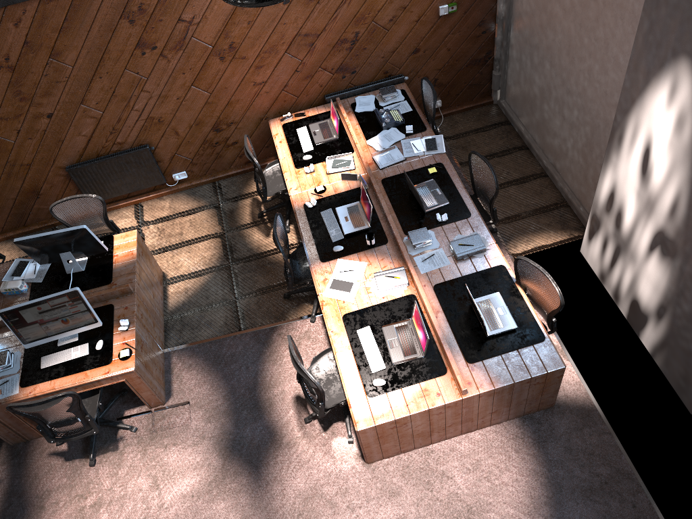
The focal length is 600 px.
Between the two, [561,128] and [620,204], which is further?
[561,128]

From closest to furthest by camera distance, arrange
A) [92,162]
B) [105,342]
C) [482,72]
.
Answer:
[105,342] → [92,162] → [482,72]

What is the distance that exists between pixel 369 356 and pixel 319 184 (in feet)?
7.21

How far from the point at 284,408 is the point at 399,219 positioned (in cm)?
213

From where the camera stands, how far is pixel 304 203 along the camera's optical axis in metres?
6.28

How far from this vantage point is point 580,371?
5.49m

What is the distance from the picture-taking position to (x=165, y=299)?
6.70m

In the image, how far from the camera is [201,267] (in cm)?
691

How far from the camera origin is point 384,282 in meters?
5.43

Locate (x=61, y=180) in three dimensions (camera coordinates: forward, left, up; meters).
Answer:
(7.28, 3.45, 0.96)

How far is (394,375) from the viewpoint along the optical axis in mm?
4894

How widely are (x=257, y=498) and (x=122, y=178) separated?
427 centimetres

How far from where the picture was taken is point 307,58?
22.6 ft

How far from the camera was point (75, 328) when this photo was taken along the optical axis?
547 centimetres

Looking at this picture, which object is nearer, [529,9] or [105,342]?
[105,342]

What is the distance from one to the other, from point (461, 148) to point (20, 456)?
5.91m

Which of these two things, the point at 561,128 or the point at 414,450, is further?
the point at 561,128

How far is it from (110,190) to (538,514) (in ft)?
19.6

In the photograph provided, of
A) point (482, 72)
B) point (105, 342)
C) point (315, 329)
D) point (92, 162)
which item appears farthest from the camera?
point (482, 72)

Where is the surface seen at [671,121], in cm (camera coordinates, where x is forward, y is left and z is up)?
(416, -226, 95)

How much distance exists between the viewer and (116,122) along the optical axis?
22.6 feet

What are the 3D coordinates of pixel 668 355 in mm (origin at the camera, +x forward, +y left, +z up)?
(5061, -2725, -813)

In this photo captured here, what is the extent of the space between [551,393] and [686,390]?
1.08 metres
